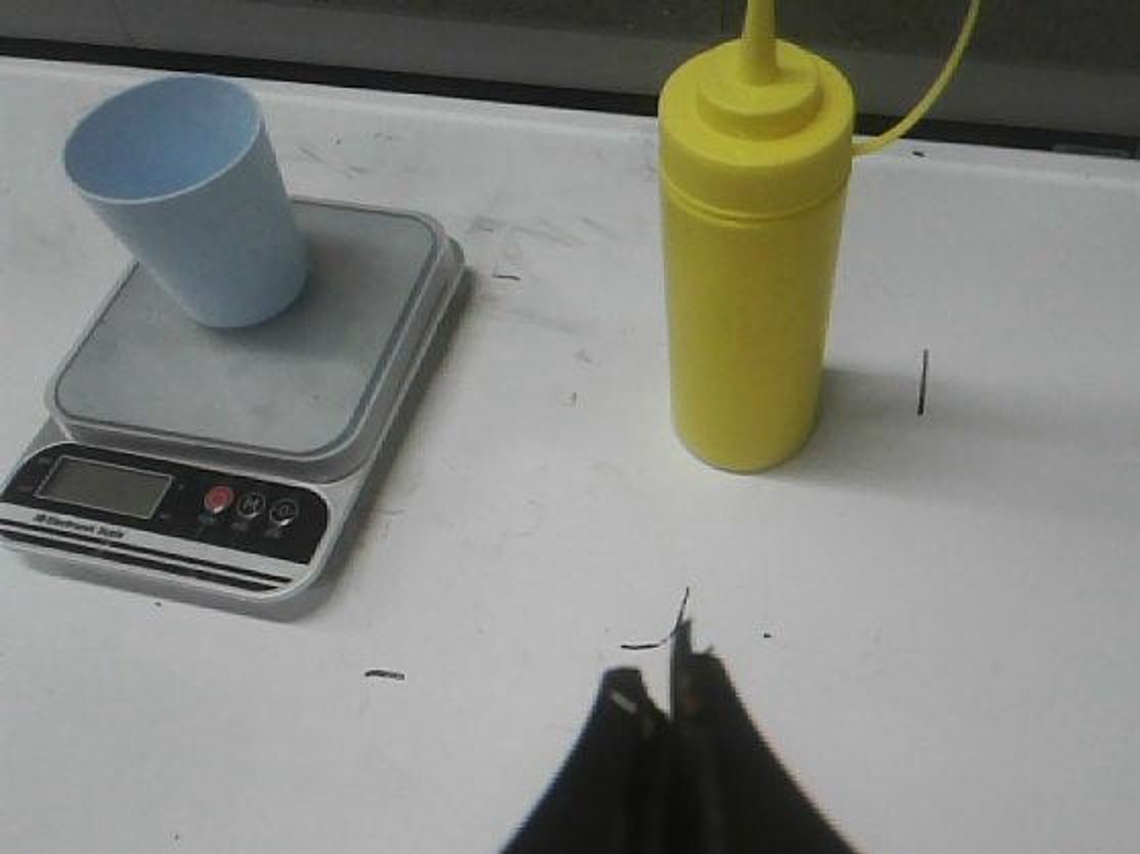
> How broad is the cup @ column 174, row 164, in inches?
I'd estimate 2.7in.
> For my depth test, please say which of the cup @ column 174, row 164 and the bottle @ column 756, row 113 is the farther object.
The cup is farther.
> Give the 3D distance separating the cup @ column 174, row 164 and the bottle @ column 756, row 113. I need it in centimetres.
Estimated: 26.0cm.
